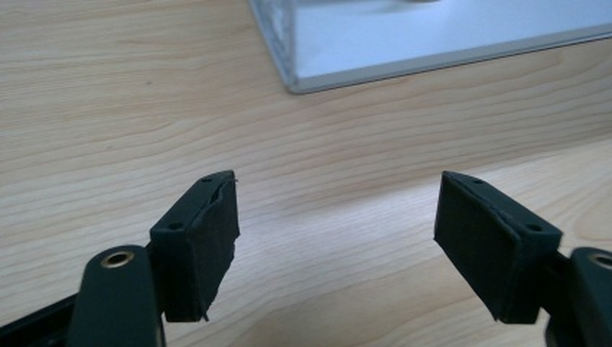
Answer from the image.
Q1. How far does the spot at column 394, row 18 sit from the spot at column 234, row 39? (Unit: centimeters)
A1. 12.2

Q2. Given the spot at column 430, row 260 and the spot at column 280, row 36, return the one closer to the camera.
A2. spot at column 430, row 260

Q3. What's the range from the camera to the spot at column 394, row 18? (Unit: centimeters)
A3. 23.5

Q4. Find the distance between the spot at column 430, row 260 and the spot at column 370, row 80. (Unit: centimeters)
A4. 12.5

